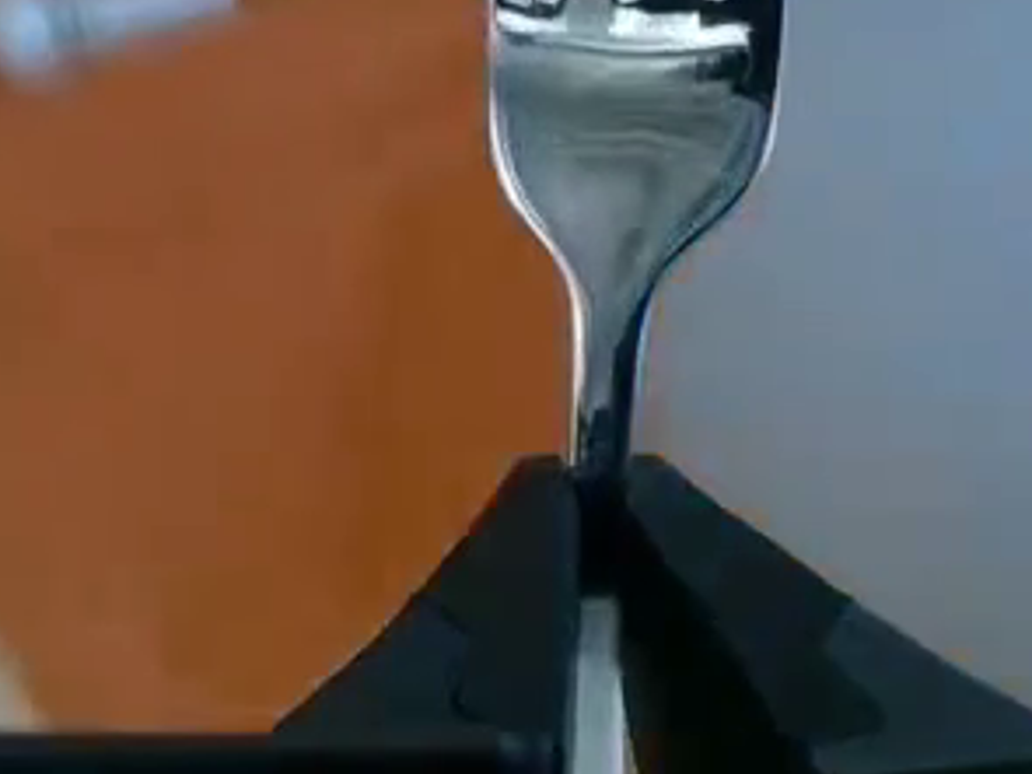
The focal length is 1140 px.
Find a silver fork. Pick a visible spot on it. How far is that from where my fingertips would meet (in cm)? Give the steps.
Where the fingertips would meet: pixel (555, 508), depth ≈ 11.0 cm
Silver fork: pixel (631, 57), depth ≈ 10.1 cm
Ahead = object depth - fingertip depth = 10.1 - 11.0 = -0.9 cm
Right of the fingertips ≈ 0.6 cm
Down from the fingertips ≈ -4.2 cm
Total distance = √(ahead² + right² + down²) = √((-0.9)² + 0.6² + (-4.2)²) = 4.3 cm
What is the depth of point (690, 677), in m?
0.07
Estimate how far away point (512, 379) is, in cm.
20.2
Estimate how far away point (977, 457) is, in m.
0.25
